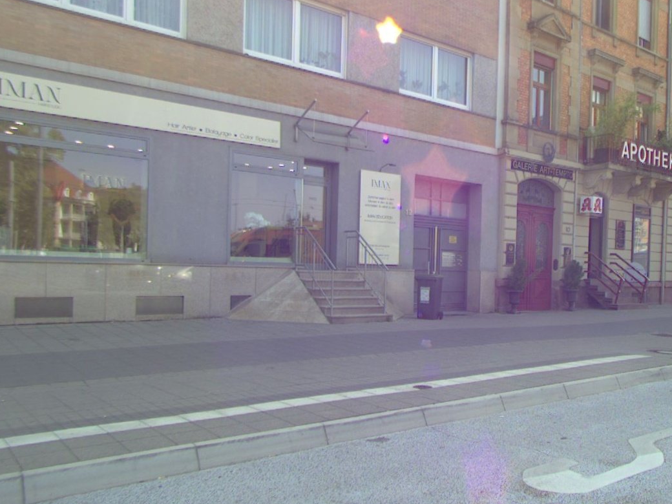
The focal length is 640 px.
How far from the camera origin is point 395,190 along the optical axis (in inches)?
636

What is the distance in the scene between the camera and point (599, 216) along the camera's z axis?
71.3 feet

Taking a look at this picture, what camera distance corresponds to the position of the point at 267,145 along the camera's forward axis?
46.8ft

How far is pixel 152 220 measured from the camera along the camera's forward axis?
13.0 meters

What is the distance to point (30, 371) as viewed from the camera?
7496 millimetres

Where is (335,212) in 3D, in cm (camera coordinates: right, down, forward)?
(2, -90, 1539)

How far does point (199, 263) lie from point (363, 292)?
3563 millimetres

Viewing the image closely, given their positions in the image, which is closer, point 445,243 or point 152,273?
point 152,273

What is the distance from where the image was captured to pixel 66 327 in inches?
442

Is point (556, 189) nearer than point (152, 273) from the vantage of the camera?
No

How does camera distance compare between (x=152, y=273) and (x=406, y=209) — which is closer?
(x=152, y=273)

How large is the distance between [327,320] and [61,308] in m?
4.83

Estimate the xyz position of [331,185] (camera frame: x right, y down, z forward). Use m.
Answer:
(-0.08, -1.52, 15.53)

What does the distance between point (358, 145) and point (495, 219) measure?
16.5 ft

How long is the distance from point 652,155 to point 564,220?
4364mm

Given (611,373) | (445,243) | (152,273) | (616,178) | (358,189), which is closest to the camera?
(611,373)

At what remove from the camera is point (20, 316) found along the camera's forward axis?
11.7m

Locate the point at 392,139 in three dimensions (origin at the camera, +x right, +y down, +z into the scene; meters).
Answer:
(1.45, -2.73, 16.17)

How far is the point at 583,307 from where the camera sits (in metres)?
19.5

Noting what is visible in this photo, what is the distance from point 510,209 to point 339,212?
5.84 m

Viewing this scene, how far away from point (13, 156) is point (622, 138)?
17399 mm

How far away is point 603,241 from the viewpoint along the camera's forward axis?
21463 millimetres

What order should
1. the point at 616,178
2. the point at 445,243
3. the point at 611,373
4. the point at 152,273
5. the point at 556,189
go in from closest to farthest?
the point at 611,373, the point at 152,273, the point at 445,243, the point at 556,189, the point at 616,178
